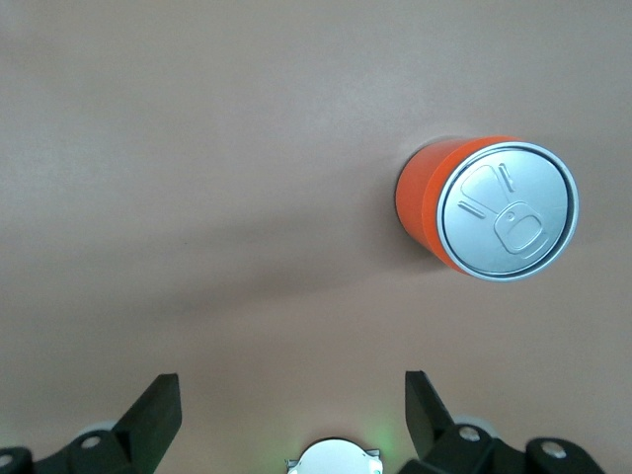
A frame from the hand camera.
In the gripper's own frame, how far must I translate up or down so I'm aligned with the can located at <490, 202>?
69 millimeters up
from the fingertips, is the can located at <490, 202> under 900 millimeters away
yes
